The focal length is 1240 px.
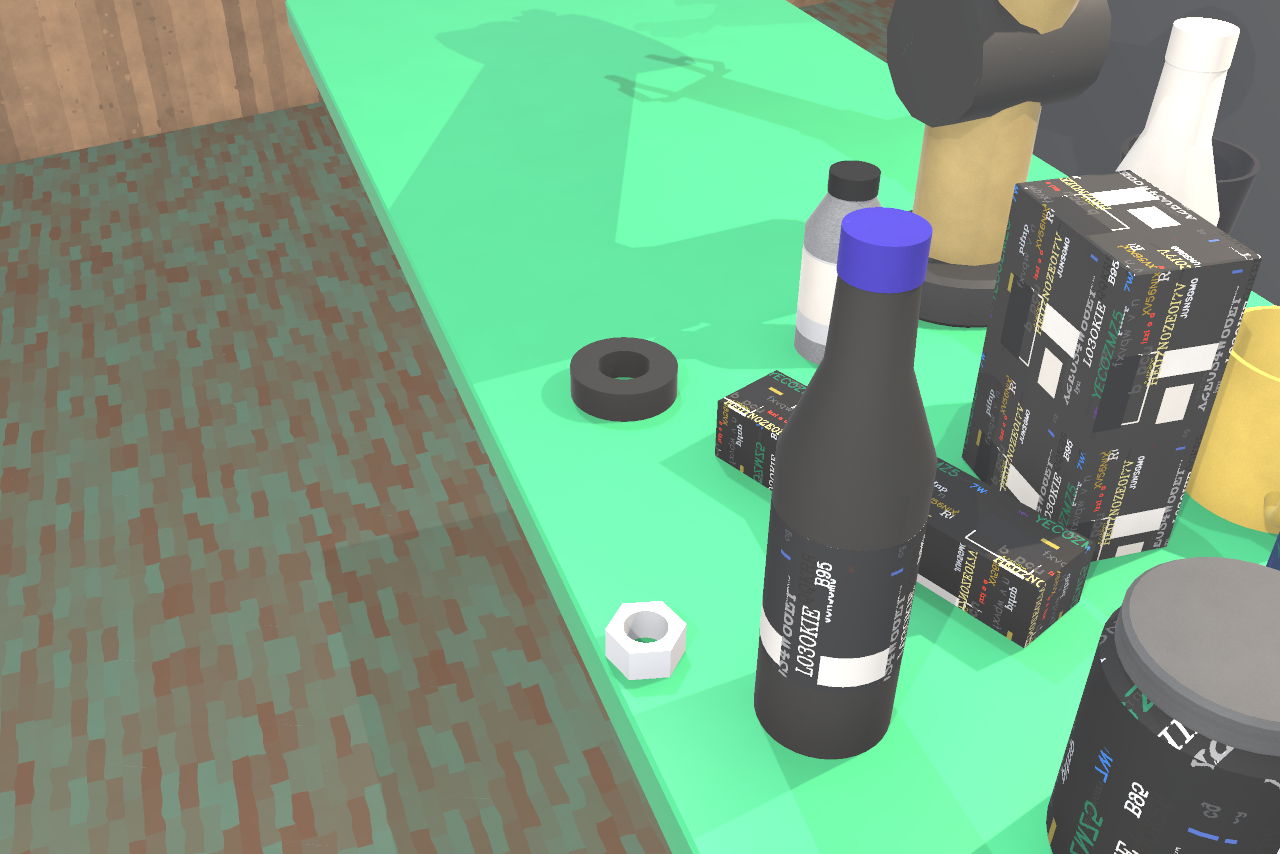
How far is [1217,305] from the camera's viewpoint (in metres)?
0.55

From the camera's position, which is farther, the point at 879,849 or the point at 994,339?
the point at 994,339

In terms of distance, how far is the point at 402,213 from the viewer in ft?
3.11

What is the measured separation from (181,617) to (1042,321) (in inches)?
58.28

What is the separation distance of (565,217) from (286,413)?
1.37m

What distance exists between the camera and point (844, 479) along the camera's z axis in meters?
0.44

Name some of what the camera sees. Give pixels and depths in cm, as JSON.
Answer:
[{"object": "box", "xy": [1104, 355], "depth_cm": 55.2}]

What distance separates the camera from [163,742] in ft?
5.18

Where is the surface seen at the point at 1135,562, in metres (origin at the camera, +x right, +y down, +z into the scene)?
(0.250, 0.068, 0.624)

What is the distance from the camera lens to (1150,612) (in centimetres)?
42.0

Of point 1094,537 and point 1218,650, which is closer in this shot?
point 1218,650

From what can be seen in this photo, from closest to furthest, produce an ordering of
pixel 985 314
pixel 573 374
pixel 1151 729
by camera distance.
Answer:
pixel 1151 729 → pixel 573 374 → pixel 985 314

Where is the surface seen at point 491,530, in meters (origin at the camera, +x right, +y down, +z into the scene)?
(-0.232, 0.161, 1.929)

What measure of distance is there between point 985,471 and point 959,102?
0.738 ft

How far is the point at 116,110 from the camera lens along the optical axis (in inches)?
124.19

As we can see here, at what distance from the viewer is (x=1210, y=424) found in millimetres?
645

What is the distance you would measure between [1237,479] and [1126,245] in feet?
0.56

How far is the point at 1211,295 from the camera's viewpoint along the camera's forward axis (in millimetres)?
542
